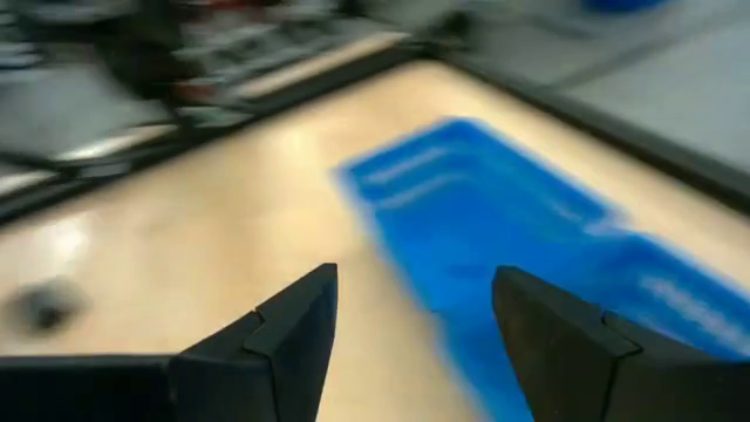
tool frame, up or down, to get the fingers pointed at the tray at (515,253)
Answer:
In the tool frame, the vertical direction toward the tray at (515,253) is down.
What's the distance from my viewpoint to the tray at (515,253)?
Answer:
The camera is 10.2 in from the tray at (515,253).
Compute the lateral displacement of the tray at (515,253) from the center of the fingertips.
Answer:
Roughly 3.3 in to the right for the tray at (515,253).
